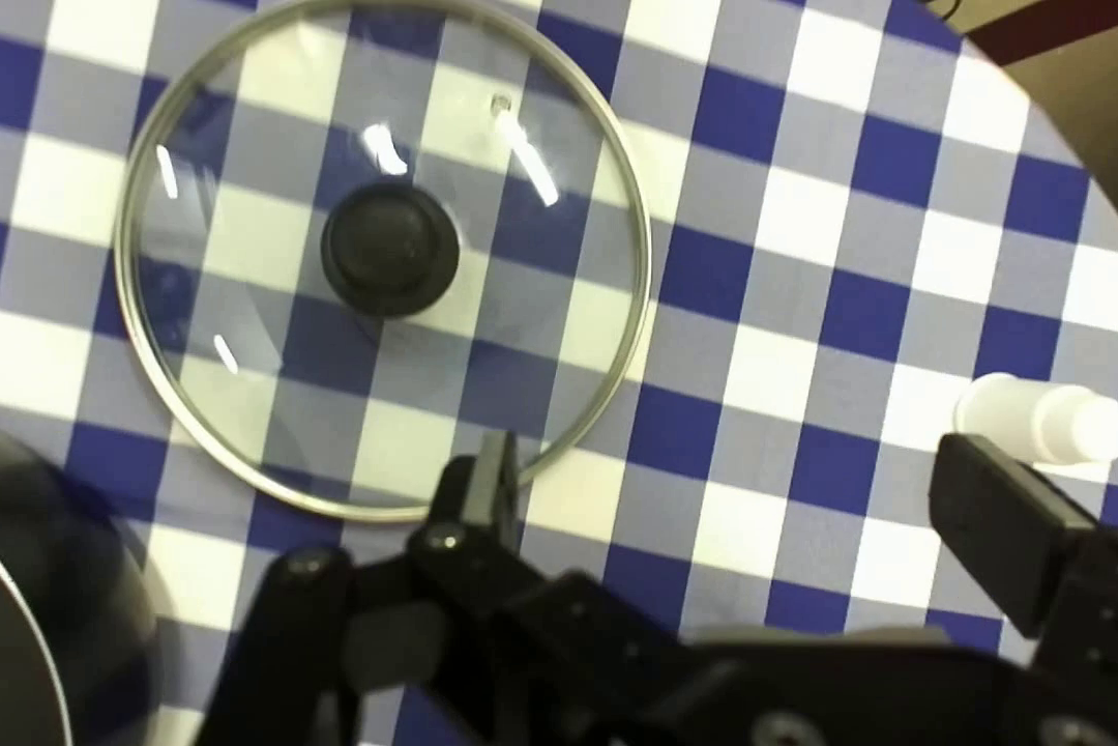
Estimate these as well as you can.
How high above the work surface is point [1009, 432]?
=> about 0.035 m
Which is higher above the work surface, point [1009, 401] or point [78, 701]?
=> point [78, 701]
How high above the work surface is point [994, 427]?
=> about 0.024 m
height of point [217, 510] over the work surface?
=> about 0.000 m
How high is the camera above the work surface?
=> about 0.386 m
